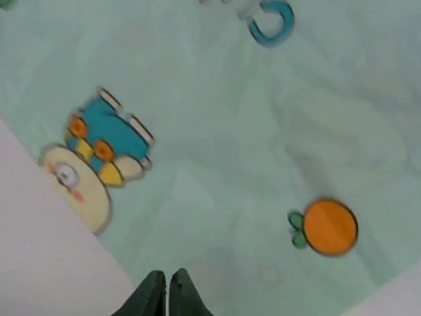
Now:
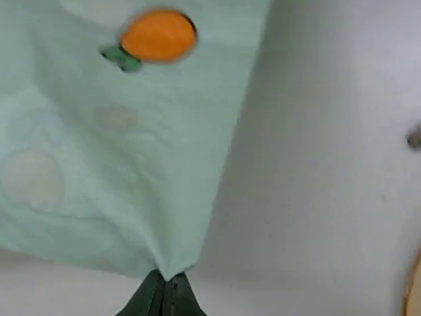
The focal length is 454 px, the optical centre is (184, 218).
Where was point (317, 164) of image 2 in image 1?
out of view
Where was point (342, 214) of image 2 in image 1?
out of view
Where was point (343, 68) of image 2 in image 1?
out of view
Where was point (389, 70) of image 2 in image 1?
out of view
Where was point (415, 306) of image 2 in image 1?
out of view
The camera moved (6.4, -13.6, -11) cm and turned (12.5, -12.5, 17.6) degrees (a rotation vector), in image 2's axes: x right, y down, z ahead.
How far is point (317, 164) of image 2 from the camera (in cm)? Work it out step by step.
In image 1: out of view, so can't triangulate
Depth ~ 31.6 cm
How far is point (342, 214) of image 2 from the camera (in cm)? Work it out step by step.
In image 1: out of view, so can't triangulate
Depth ~ 31.1 cm
